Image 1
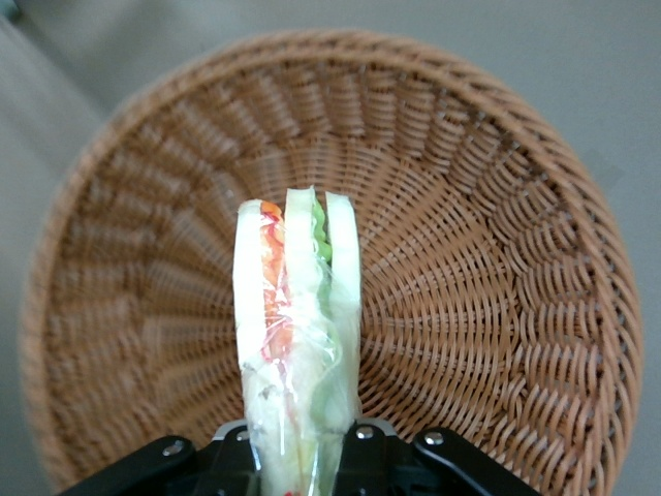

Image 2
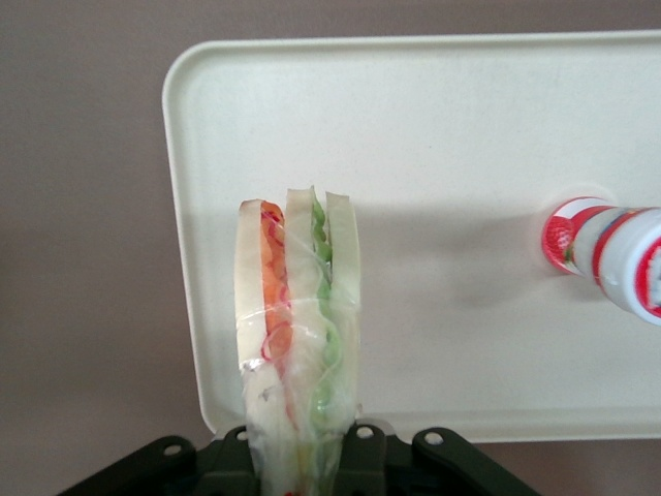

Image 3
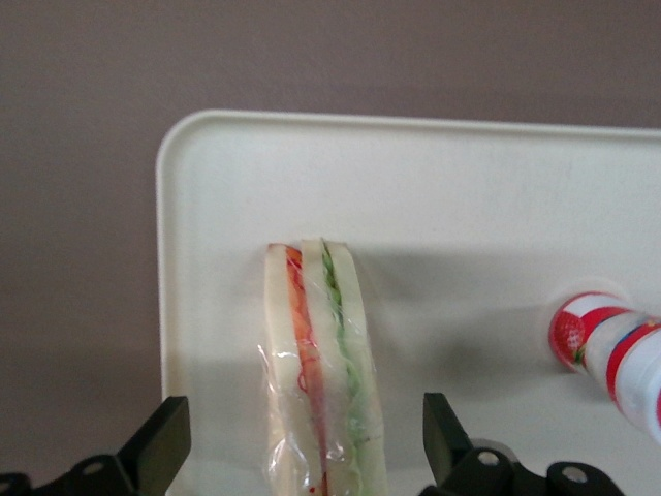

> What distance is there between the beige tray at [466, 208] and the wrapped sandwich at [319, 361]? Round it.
5 inches.
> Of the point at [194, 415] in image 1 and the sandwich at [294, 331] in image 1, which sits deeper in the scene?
The point at [194, 415] in image 1.
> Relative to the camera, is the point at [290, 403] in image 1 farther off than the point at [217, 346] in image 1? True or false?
False.
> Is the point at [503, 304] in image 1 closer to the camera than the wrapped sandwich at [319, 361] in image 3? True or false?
False.
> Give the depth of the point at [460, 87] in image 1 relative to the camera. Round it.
7 inches.
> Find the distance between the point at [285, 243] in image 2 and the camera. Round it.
5 inches.
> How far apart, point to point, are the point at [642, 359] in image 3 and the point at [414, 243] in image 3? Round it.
5 inches.
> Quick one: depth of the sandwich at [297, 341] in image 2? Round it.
4 inches.
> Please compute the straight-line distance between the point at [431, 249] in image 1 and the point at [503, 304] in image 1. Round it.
2 inches.
